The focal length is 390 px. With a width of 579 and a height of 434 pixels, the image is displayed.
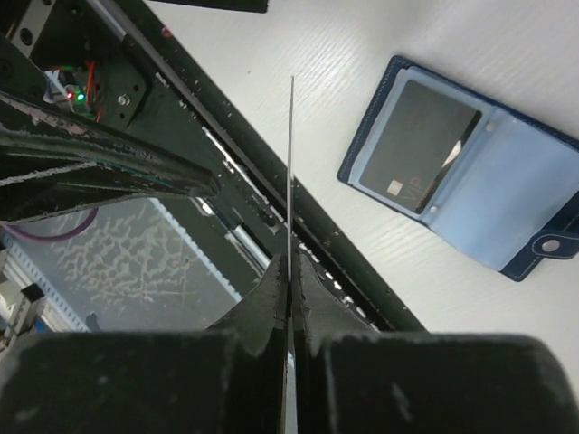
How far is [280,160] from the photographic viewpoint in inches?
13.77

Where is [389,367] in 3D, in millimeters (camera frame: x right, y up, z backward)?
(8, -12, -32)

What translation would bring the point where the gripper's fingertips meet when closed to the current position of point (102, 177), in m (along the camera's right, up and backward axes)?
(-0.059, 0.030, 0.026)

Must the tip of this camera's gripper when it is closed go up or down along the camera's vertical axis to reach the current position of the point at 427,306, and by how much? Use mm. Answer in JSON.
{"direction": "down", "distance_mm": 60}

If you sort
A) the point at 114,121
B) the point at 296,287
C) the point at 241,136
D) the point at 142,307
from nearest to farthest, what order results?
the point at 296,287 → the point at 241,136 → the point at 114,121 → the point at 142,307

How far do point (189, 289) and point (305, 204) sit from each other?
20.5cm

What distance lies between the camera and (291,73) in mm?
312

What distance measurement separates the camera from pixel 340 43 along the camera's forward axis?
0.935 ft

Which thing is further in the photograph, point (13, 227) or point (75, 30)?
point (13, 227)

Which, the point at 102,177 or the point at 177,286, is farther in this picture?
the point at 177,286

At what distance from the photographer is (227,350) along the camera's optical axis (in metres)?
0.04

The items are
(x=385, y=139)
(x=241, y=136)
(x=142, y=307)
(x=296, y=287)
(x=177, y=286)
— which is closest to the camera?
(x=296, y=287)

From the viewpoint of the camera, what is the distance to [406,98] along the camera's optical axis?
266 mm

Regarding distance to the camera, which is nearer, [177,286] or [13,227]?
[177,286]

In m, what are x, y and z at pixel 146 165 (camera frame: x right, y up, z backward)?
(-0.041, 0.015, -0.111)

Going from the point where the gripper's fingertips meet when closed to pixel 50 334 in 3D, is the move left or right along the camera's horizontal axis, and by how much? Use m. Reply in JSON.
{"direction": "left", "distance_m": 0.022}

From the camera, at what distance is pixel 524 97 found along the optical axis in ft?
0.80

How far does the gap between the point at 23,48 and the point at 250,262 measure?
0.29 meters

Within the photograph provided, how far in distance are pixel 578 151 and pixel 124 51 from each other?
1.256ft

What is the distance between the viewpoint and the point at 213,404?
0.103 ft

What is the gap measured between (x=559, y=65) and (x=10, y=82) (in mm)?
279

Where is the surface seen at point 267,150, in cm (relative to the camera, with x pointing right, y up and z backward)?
(-2.0, 6.0, -35.3)

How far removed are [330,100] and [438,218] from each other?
12.2cm

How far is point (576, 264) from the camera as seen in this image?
26.6 centimetres

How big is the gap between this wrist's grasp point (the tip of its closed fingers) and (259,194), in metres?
0.23

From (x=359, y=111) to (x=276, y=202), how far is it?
0.389 feet

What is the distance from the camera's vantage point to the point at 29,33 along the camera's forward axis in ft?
0.51
